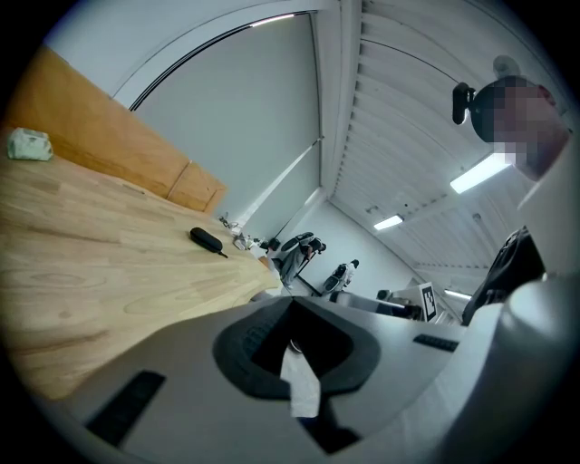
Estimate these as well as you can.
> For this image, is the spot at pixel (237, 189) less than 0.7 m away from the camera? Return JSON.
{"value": false}
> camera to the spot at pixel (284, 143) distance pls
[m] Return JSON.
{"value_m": 1.50}
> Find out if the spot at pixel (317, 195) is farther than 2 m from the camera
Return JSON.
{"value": true}
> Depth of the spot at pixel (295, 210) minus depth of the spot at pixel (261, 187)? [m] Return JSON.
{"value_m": 1.73}
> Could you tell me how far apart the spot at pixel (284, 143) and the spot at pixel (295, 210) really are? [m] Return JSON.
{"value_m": 2.08}
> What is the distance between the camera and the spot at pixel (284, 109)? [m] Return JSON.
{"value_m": 1.10}
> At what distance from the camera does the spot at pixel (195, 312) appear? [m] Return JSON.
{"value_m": 0.27}
